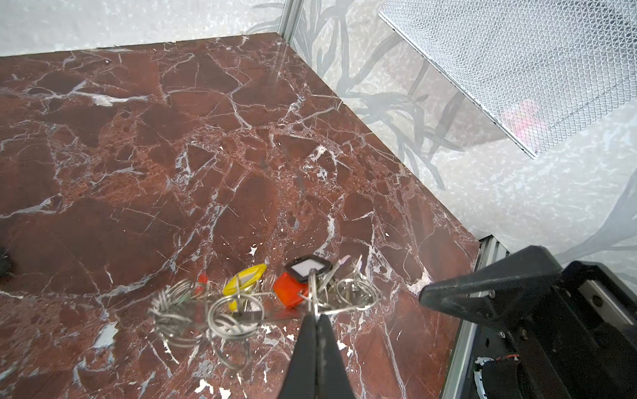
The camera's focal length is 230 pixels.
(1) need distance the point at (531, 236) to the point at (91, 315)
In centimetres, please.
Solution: ~74.6 centimetres
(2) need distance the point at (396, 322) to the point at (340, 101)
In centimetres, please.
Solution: ~46.3 centimetres
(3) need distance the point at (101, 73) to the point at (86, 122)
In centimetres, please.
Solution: ~9.6 centimetres
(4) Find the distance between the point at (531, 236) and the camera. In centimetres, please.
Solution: ~51.9 centimetres
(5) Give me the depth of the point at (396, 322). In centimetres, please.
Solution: ~35.5 centimetres
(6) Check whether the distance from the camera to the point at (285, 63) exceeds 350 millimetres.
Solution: yep
